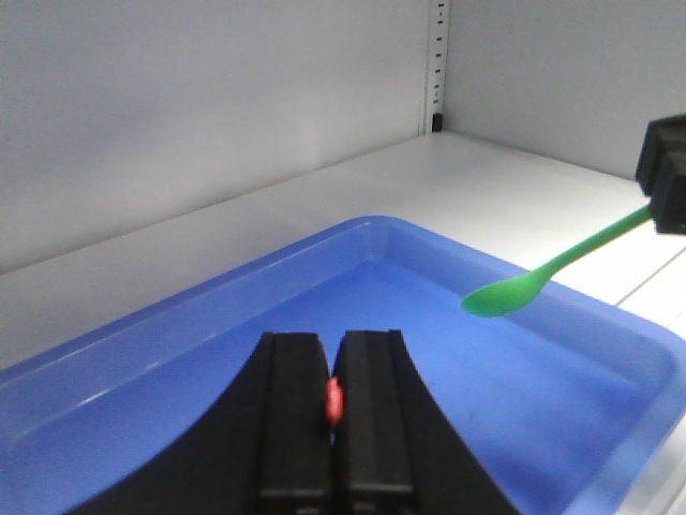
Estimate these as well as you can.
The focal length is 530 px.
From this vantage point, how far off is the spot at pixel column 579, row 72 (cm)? 58.0 cm.
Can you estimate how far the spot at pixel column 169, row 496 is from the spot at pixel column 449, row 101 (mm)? 719 mm.
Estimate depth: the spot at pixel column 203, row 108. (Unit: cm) 52.8 cm.
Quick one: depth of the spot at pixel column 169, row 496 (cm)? 6.5 cm.
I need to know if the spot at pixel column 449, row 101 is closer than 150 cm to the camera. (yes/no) Yes.
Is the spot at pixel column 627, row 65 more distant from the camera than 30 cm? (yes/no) Yes.
